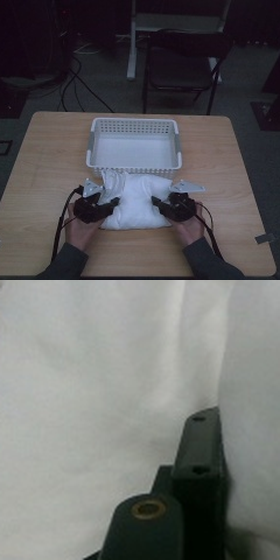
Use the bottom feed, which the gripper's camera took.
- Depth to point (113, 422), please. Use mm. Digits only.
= 129
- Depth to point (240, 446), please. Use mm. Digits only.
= 81
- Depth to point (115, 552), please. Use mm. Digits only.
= 63
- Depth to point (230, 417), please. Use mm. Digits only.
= 84
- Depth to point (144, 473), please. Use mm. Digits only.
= 129
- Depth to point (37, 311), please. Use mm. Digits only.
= 136
